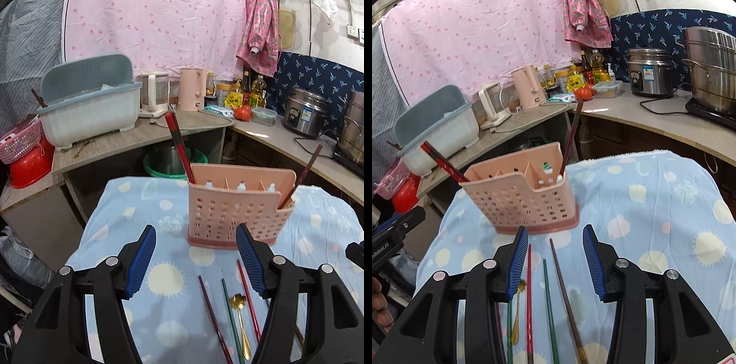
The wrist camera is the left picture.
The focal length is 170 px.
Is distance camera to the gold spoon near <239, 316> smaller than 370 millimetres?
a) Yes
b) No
a)
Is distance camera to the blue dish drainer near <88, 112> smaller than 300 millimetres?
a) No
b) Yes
a)
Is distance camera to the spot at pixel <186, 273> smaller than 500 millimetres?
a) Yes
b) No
a)
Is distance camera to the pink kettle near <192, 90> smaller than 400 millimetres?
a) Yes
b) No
b)
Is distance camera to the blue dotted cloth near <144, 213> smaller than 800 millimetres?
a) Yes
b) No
a)
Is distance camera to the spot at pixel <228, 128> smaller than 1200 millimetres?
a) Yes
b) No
a)
